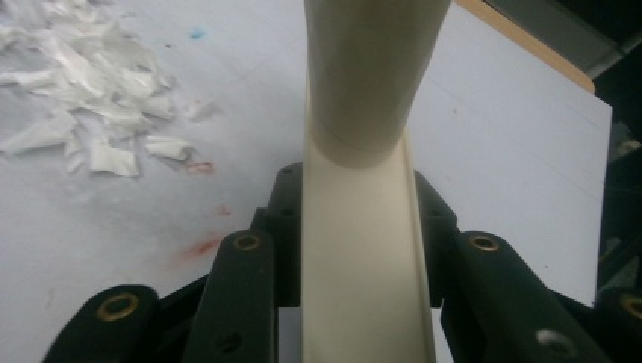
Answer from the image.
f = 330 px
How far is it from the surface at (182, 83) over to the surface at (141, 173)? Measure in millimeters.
66 mm.
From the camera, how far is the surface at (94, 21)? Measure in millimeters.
204 mm.
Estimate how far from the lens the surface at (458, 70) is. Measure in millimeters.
303 mm.
